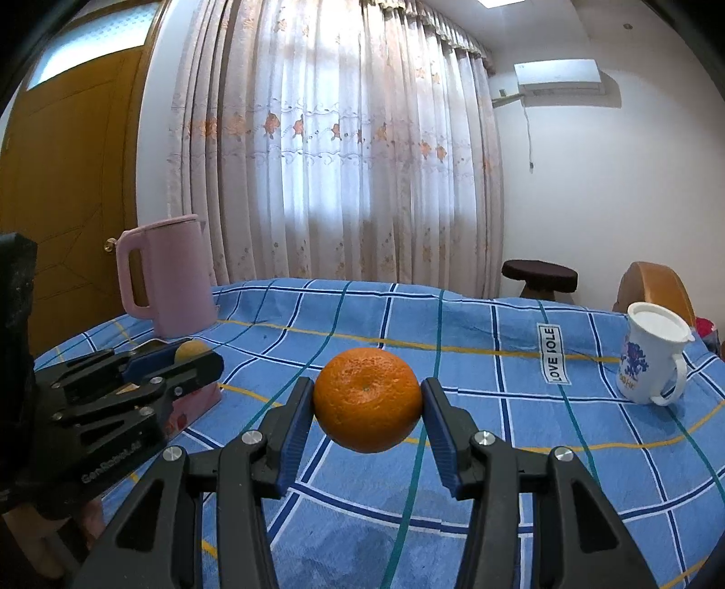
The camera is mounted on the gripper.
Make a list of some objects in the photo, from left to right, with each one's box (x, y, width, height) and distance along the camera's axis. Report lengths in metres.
pink pitcher: [116, 214, 101, 124], 0.397 m
floral curtain: [168, 0, 335, 296], 1.209 m
dark brown stool: [502, 260, 76, 41], 1.636 m

